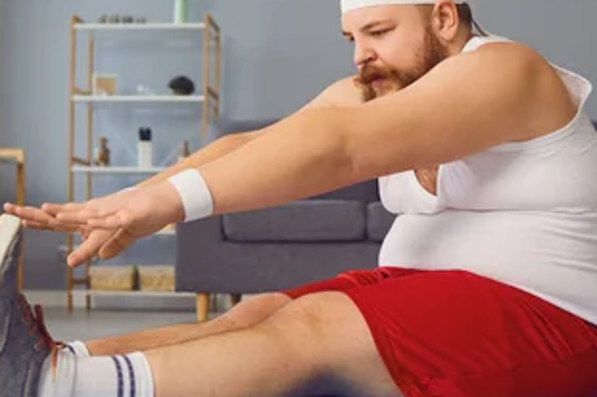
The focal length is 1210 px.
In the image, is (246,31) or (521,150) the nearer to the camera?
(521,150)

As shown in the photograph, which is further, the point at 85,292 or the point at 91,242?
the point at 85,292

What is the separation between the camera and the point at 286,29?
664 centimetres

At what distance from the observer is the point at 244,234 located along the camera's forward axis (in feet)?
16.2

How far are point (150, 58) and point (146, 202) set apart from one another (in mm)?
5306

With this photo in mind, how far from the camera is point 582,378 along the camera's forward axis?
72.6 inches

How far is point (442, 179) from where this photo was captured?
183 cm

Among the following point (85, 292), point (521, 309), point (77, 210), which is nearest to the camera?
point (77, 210)

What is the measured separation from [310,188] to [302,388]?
298 millimetres

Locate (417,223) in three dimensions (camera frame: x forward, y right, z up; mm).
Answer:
(1941, 191, -40)

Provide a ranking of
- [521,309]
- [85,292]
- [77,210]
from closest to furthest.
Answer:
[77,210]
[521,309]
[85,292]

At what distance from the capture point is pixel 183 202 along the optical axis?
1.48m

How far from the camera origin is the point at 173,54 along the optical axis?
262 inches

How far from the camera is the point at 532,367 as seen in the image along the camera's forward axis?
5.84 ft

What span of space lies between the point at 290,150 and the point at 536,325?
501 millimetres

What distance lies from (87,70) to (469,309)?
5.22m

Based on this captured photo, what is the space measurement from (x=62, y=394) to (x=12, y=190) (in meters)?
5.39

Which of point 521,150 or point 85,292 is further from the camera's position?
point 85,292

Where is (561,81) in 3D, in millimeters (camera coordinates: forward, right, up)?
(1783, 390, 174)

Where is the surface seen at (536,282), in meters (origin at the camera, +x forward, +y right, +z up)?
(1.78, 0.35, -0.12)

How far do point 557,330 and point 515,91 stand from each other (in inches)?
14.6

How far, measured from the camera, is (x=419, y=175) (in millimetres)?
1947

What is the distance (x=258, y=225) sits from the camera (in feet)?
16.1
